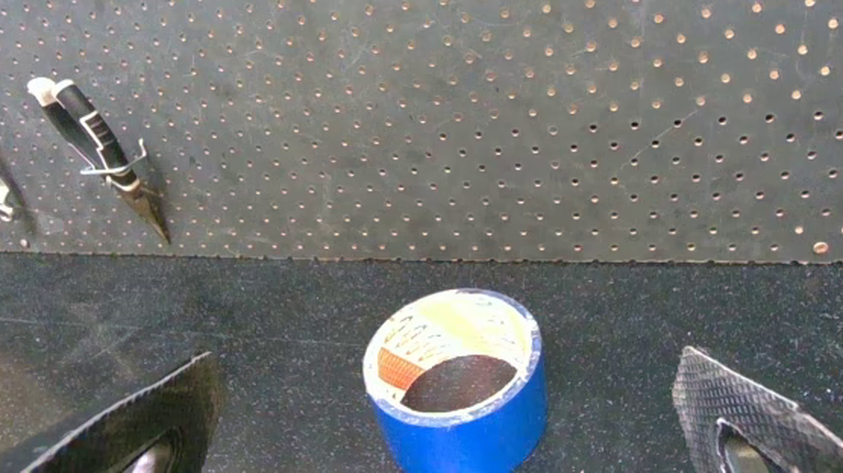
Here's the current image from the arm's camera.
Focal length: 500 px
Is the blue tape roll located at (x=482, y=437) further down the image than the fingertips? Yes.
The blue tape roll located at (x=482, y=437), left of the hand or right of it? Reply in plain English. I'm going with right.
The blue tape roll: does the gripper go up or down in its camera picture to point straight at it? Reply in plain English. Shift down, then it points at the blue tape roll.
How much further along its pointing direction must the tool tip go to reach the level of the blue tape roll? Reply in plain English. The blue tape roll is 0.073m ahead.
